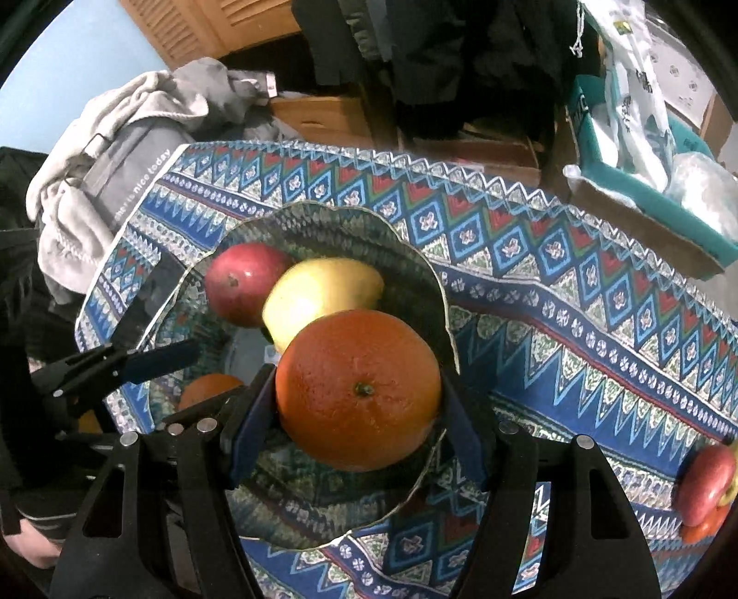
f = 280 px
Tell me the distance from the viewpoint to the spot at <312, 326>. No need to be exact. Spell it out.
Eleven centimetres
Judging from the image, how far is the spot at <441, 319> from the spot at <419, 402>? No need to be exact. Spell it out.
Six centimetres
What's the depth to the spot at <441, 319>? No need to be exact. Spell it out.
Fourteen centimetres
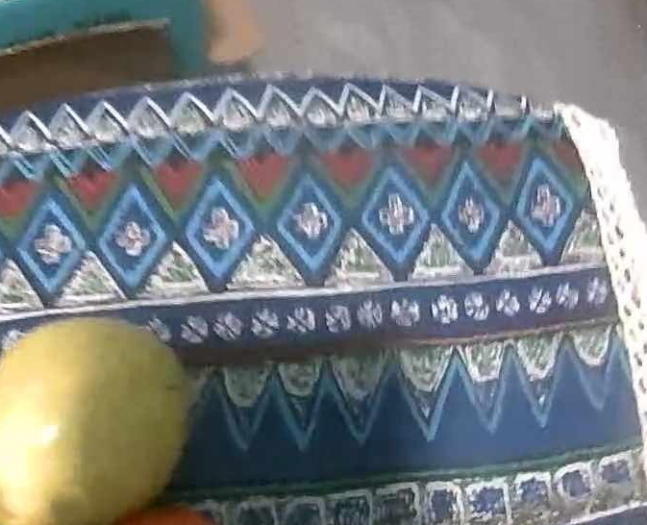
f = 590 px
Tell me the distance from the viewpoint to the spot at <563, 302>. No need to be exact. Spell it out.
Twenty-four centimetres
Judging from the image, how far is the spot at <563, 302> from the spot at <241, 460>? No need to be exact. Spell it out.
Fifteen centimetres
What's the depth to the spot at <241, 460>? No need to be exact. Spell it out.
Twenty centimetres
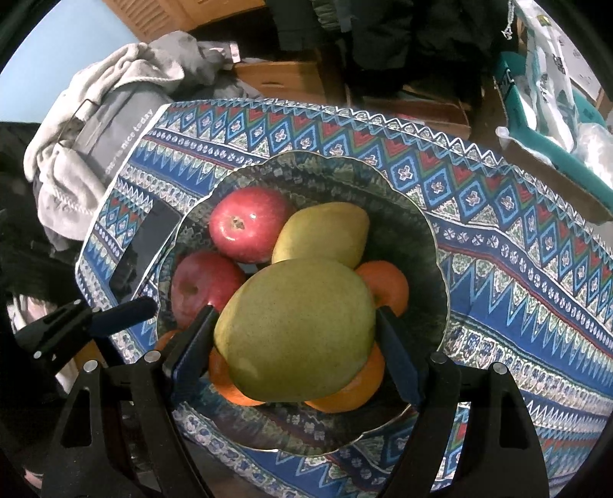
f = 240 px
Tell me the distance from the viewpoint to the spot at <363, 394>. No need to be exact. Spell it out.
Twelve centimetres
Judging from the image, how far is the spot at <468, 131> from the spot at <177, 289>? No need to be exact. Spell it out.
Sixty-one centimetres
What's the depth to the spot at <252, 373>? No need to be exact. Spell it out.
Eight centimetres
